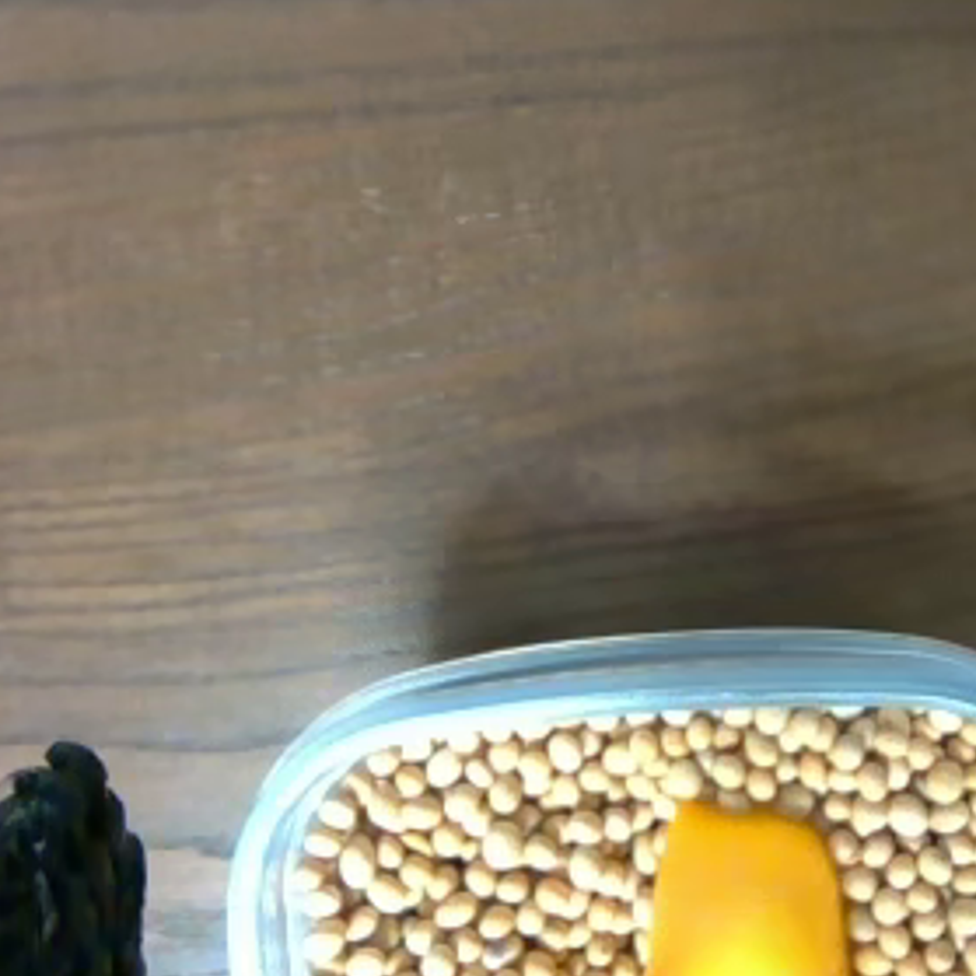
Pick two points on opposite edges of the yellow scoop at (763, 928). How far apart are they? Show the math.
Actual span ≈ 3.3 cm
Edge pixels: (652, 928), (841, 928)
Span in the image = 841 − 652 = 189 px
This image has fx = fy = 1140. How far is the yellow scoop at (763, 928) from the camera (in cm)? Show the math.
Depth = focal length × actual span ÷ span in the image = 1140 × 3.3 ÷ 189 = 19.9 cm
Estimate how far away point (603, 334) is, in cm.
26.7
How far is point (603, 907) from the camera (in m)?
0.22
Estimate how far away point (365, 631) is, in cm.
27.3
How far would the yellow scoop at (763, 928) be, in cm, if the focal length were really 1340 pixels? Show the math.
Depth = focal length × actual span ÷ span in the image = 1340 × 3.3 ÷ 189 = 23.4 cm
